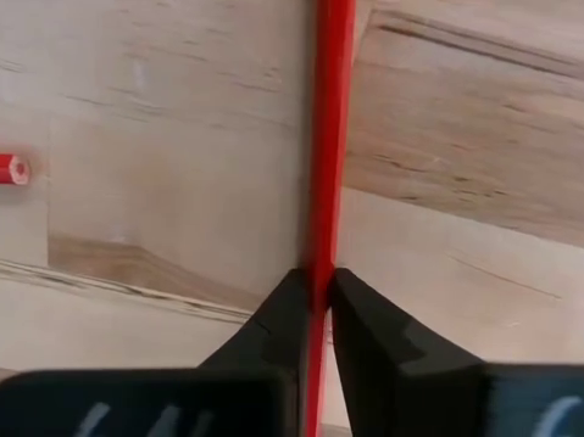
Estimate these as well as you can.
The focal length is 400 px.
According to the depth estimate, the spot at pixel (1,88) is 9 centimetres from the camera.
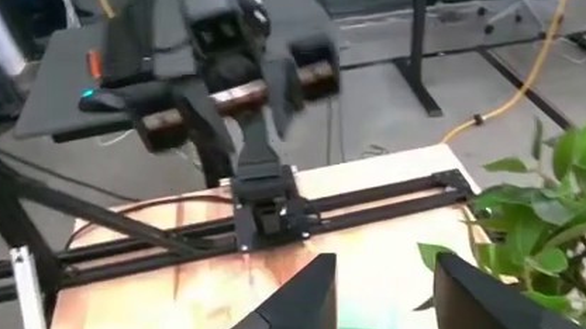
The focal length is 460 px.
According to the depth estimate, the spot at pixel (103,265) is 81 centimetres from the camera.
